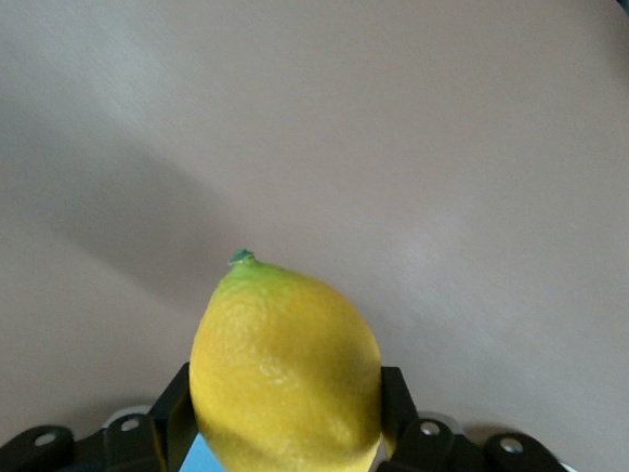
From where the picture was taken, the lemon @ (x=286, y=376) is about 12.9 cm away.
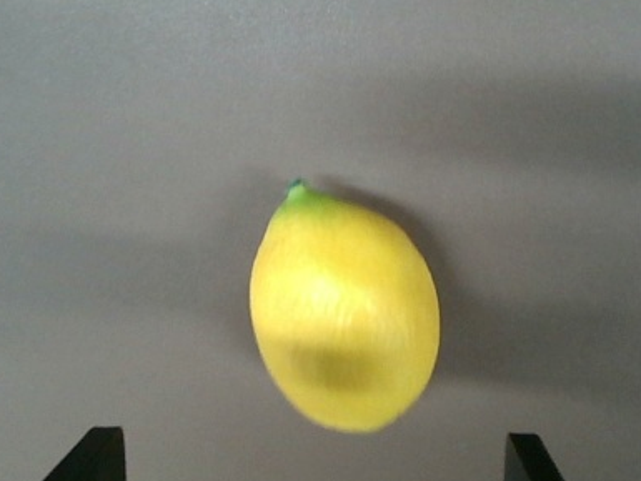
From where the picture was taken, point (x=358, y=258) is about 20.3 cm away.
